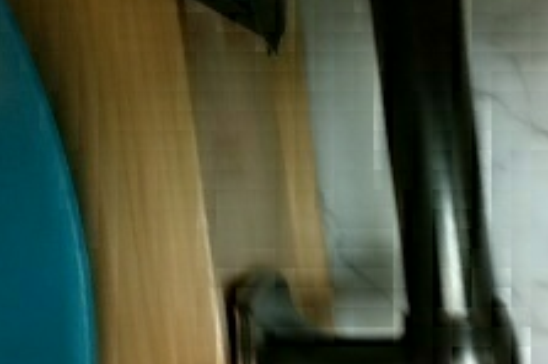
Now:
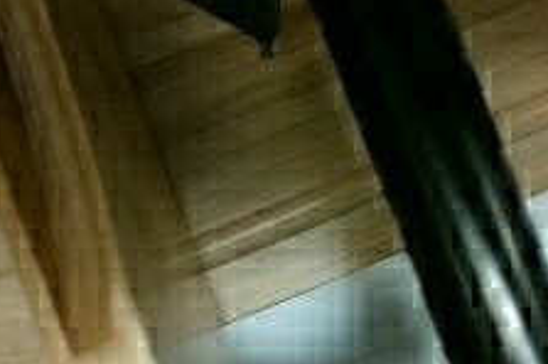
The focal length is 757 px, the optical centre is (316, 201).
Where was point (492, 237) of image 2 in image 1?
moved
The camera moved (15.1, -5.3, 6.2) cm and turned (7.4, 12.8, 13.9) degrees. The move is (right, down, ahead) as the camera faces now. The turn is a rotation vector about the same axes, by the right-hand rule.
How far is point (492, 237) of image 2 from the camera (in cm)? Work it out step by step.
Same point in image 1: it moved, so can't triangulate
Estimated depth ≈ 13.7 cm
